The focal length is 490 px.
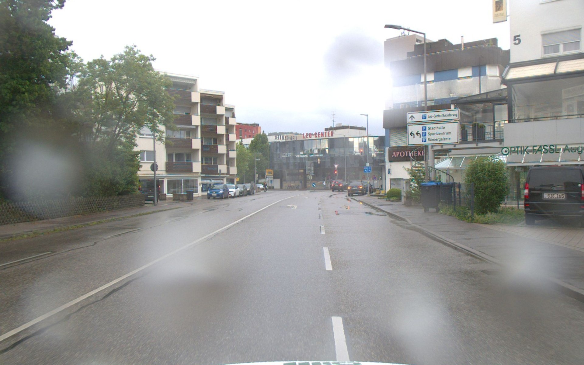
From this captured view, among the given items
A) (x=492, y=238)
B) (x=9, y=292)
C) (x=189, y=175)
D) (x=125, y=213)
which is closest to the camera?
(x=9, y=292)

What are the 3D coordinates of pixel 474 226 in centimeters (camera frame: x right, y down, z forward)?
(581, 146, 1603)

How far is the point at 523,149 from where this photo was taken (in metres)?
25.4

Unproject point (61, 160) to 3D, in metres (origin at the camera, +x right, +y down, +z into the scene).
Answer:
(-11.56, -0.89, 24.17)

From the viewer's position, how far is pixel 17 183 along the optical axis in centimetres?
2116

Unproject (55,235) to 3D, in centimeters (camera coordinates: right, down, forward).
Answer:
(-831, 183, 1695)

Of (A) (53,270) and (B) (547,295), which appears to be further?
(A) (53,270)

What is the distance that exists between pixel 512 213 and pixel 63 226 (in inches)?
684

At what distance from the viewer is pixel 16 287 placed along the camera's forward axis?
24.8ft

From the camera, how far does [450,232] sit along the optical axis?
14.5 metres

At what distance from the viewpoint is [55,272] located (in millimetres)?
8677

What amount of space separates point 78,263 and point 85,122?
16792 millimetres

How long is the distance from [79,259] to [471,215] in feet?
42.9

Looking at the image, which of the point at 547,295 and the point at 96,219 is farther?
the point at 96,219

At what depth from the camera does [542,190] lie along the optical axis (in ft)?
52.3

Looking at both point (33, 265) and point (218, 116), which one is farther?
point (218, 116)

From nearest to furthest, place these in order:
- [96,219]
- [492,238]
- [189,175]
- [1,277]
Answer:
[1,277] < [492,238] < [96,219] < [189,175]

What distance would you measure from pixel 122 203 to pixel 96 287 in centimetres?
2352

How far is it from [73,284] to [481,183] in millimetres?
15116

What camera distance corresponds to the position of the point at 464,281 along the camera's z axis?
306 inches

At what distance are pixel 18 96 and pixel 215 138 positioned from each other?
54.8m

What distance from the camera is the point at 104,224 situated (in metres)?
21.6

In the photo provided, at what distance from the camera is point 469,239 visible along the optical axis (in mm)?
12713
